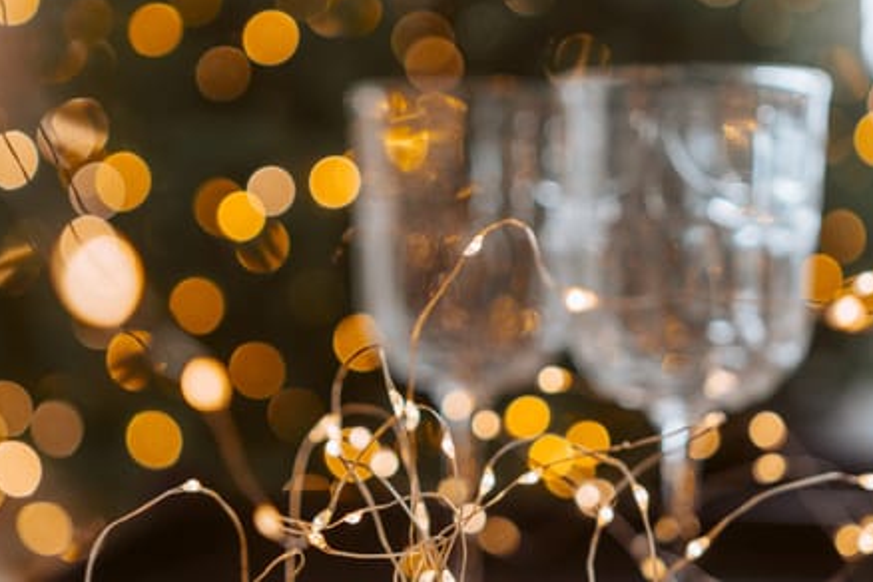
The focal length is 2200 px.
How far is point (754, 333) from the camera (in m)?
0.699
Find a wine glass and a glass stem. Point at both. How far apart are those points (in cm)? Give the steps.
Wine glass: pixel (688, 240), depth ≈ 68.4 cm
Glass stem: pixel (678, 467), depth ≈ 68.7 cm
Difference across the image ≈ 7.1 cm
Depth difference = 68.7 − 68.4 = 0.3 cm
Distance = √(difference across the image² + depth difference²) = √(7.1² + 0.3²) = 7.1 cm
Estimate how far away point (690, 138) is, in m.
0.674
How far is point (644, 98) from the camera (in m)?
0.679
